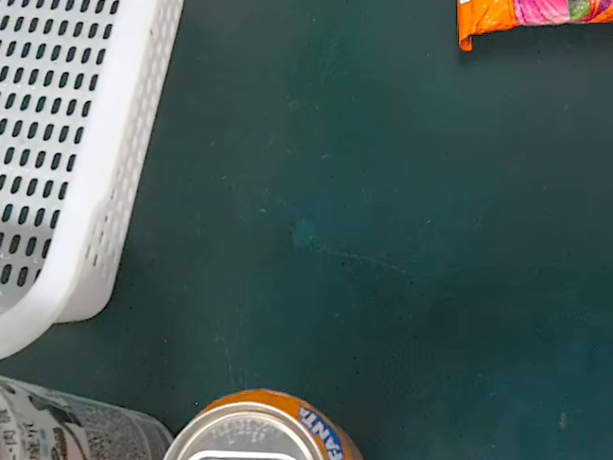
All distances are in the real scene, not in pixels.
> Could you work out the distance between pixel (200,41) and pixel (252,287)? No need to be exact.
It comes to 15cm.
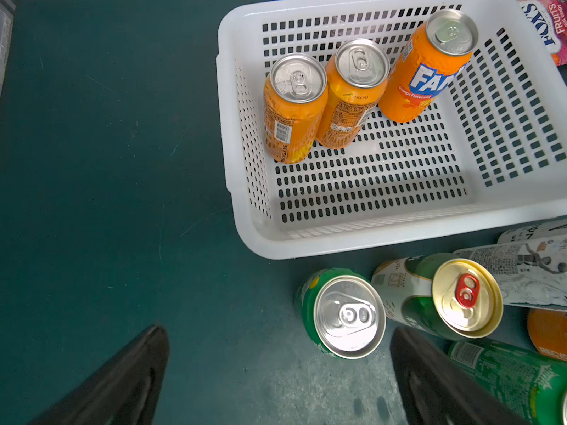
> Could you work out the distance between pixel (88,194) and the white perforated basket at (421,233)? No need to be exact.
It comes to 39cm.
